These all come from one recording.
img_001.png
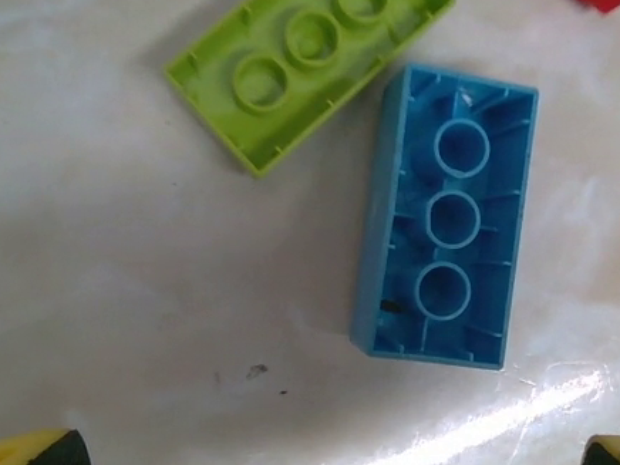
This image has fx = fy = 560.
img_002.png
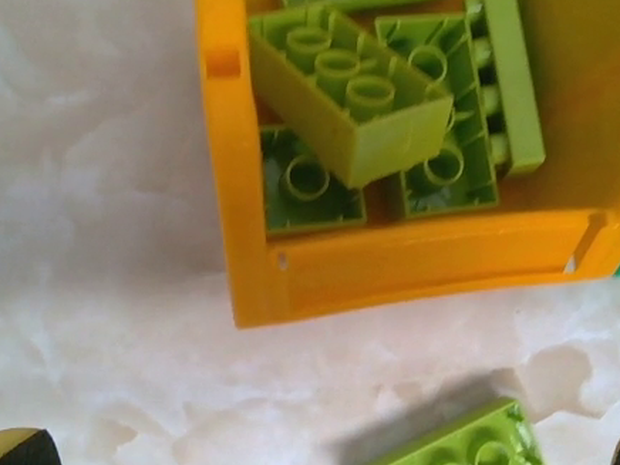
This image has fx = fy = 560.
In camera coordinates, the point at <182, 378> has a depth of eighteen centimetres.
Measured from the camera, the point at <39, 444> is nine centimetres away.
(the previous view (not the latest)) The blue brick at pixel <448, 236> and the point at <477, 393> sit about five centimetres from each other.
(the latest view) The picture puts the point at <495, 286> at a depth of sixteen centimetres.
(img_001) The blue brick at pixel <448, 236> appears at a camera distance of thirteen centimetres.
